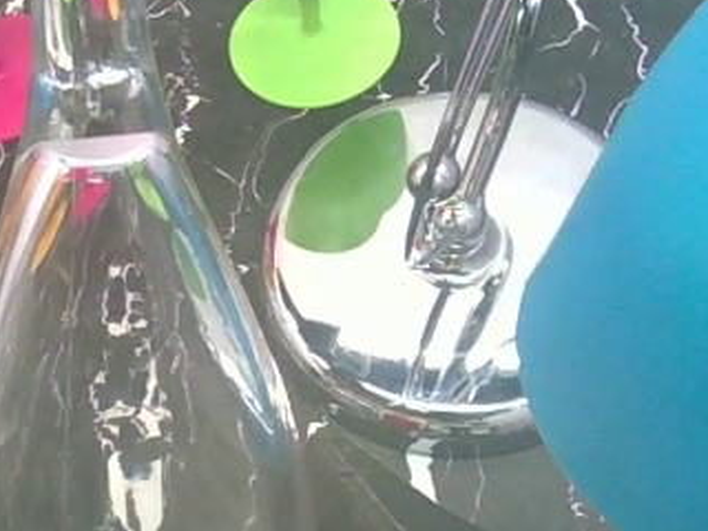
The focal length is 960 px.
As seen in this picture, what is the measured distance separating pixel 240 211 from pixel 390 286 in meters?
0.078

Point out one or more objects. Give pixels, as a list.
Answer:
- clear flute (129, 344)

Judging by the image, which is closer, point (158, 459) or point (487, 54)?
point (158, 459)

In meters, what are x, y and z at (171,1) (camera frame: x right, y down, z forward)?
(-0.088, -0.126, 0.458)

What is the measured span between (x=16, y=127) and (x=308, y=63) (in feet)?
0.442

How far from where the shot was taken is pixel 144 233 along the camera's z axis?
0.112 metres

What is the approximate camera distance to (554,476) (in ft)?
1.135

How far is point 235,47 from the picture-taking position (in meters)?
0.441

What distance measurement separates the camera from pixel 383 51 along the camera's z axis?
0.434m

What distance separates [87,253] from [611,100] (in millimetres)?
342

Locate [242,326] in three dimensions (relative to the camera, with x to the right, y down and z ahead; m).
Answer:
(-0.015, 0.008, 0.123)

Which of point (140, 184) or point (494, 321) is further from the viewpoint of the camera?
point (494, 321)

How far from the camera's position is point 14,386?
11.4 centimetres

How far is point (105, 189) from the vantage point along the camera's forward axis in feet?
0.353

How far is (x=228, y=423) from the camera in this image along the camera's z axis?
0.120 metres

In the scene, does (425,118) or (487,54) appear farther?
(425,118)

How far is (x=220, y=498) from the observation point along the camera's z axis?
11.9 centimetres
